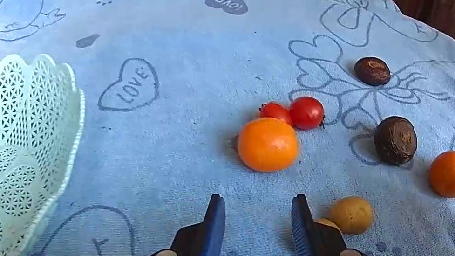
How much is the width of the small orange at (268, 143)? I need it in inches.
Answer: 1.6 in
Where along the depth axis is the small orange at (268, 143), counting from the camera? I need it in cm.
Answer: 18.3 cm
